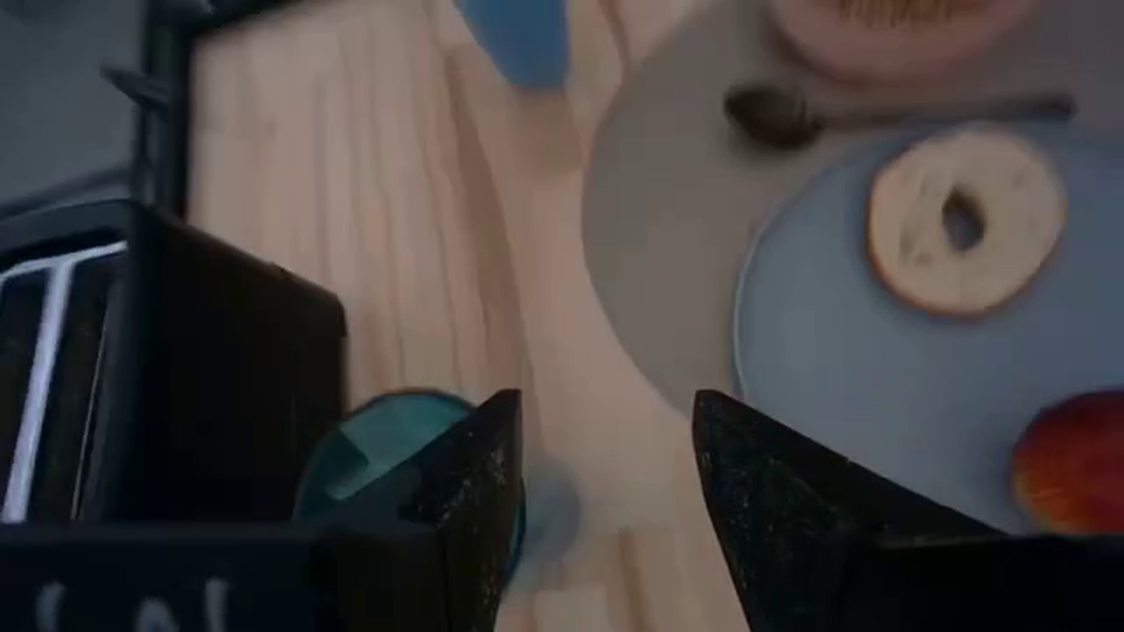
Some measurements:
The plate at (910,387), as compared with the light blue cup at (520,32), is found further to the right in the image.
Since the red fruit at (1072,445) won't move, the light blue cup must go to the right in the image to meet it.
Vertical direction of the bagel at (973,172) from the red fruit at (1072,445) in the frame: up
Horizontal move in the image needed to bring the bagel to the light blue cup: left.
depth from camera, the light blue cup vs the red fruit at (1072,445): farther
